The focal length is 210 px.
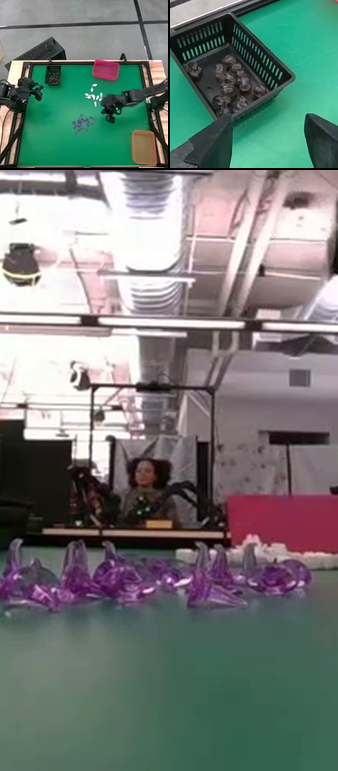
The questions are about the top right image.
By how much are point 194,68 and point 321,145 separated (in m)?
0.265

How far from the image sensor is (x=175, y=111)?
11.52 inches

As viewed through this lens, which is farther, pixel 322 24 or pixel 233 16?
pixel 322 24

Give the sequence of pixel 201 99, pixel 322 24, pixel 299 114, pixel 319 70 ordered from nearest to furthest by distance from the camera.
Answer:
pixel 201 99
pixel 299 114
pixel 319 70
pixel 322 24

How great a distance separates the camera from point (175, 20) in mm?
1399

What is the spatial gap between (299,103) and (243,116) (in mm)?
87

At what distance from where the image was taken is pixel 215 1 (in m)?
1.532

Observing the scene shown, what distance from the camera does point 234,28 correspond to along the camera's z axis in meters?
0.334

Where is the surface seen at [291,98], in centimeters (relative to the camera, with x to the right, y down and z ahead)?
(5.6, 2.2, 31.2)

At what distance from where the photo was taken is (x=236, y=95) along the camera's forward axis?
0.305m

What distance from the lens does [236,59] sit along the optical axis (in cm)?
34.0

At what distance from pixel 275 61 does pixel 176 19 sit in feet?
4.311

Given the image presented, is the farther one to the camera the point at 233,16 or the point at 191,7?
the point at 191,7

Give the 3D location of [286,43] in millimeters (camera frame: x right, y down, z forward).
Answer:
(58, -72, 376)

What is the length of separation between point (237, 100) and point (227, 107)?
1.9cm

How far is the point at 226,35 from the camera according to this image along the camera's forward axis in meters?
0.350

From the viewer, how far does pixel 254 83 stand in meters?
0.318

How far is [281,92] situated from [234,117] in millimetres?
102

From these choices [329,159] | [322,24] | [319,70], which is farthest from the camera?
[322,24]

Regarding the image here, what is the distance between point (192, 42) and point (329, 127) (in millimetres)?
279

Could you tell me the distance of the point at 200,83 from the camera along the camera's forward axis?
0.316 metres

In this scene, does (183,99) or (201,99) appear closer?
(201,99)

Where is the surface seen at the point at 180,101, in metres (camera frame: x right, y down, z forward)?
(-0.107, 0.026, 0.301)
